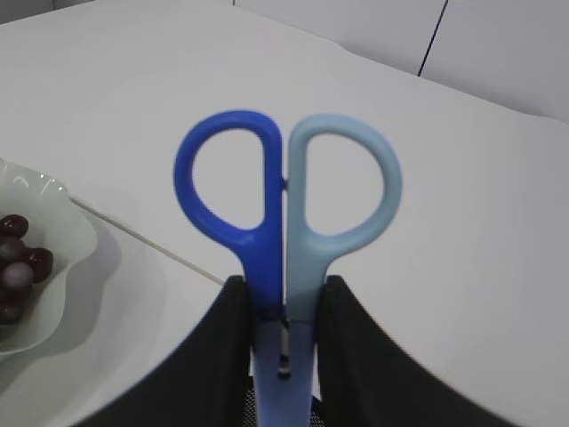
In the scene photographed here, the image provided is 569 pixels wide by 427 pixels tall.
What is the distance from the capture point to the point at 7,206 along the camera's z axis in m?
0.353

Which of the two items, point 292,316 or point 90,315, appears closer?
point 292,316

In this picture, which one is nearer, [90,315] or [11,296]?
[11,296]

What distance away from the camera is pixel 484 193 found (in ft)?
1.702

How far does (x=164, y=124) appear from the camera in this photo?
538mm

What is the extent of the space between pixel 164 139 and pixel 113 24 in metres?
0.365

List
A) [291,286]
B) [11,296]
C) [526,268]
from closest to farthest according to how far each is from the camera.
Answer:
[291,286] < [11,296] < [526,268]

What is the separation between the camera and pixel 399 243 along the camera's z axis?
0.432m

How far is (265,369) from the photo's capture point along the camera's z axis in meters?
0.122

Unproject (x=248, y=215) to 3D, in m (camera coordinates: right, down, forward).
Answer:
(-0.038, 0.019, 0.431)

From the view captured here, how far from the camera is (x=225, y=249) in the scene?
39.3 cm

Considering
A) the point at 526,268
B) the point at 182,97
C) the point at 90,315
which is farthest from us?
the point at 182,97

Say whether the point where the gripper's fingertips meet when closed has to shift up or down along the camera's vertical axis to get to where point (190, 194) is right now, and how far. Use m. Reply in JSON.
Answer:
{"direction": "up", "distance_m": 0.026}

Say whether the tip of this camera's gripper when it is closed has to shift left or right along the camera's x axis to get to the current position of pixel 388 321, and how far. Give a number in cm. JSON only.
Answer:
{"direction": "right", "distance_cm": 8.5}

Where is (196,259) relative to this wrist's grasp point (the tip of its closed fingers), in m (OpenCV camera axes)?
(-0.077, 0.029, 0.259)

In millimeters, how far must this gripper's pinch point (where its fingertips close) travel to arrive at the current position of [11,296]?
255

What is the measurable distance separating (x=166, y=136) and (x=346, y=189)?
0.722 ft

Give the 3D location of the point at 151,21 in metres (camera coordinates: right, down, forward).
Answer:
(-0.241, -0.311, 0.784)

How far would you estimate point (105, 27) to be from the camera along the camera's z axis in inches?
29.10

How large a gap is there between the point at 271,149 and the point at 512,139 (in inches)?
24.84

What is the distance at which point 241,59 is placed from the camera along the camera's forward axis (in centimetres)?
71.9

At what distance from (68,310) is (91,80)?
37.6 centimetres

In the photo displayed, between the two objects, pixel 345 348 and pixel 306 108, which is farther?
pixel 306 108

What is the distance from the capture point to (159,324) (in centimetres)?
32.6

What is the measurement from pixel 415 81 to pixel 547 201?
1.023 ft

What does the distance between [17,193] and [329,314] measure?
0.345 meters

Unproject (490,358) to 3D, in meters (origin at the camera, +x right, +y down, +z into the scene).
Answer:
(0.160, 0.127, 0.345)
